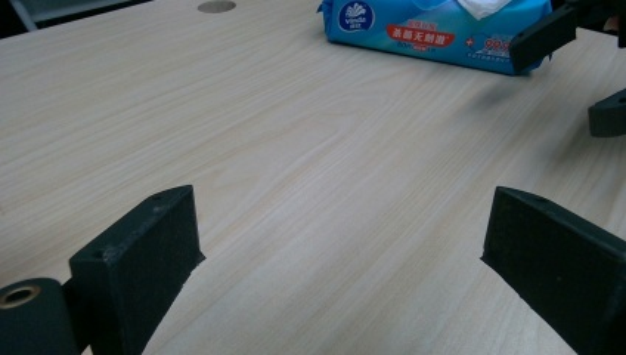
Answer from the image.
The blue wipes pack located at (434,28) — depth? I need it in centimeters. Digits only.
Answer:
28.4
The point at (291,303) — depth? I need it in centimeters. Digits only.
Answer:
14.8
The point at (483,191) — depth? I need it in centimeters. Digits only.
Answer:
19.5
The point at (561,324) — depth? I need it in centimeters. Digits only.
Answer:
7.3
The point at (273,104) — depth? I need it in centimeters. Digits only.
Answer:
26.0
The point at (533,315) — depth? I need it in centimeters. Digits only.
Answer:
14.4
